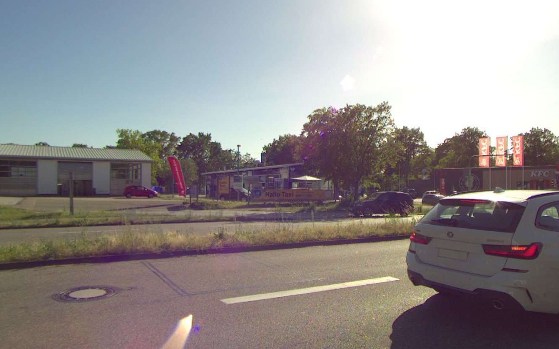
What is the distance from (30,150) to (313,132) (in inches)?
1490

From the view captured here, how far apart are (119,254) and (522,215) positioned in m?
6.84

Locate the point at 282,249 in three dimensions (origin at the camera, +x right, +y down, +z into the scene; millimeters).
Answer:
(65, 1636, 9313)

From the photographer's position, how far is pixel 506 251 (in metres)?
4.17

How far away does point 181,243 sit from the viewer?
8.87m

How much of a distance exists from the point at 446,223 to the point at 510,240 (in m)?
0.69

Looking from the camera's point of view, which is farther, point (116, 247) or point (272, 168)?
point (272, 168)

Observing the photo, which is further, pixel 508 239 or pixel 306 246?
pixel 306 246

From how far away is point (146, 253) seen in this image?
819 centimetres

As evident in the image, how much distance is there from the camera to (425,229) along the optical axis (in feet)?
16.1

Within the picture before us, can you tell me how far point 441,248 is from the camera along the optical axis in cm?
490

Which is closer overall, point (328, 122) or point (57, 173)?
point (328, 122)

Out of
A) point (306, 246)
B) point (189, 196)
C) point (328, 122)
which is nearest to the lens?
point (306, 246)

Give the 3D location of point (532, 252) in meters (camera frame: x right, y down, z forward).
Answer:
(2.57, 0.76, 4.13)

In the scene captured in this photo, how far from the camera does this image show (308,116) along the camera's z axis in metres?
34.3

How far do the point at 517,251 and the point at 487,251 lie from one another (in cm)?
30

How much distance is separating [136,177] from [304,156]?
3097cm

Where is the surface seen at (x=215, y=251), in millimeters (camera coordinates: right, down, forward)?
(-1370, 1608, 8872)

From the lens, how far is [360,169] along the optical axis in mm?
32801

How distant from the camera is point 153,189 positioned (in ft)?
166

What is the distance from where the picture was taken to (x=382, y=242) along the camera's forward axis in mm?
10307

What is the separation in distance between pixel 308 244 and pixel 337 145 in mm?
21973

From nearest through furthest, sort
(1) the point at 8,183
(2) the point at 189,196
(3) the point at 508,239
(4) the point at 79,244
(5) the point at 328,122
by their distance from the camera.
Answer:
(3) the point at 508,239
(4) the point at 79,244
(5) the point at 328,122
(2) the point at 189,196
(1) the point at 8,183
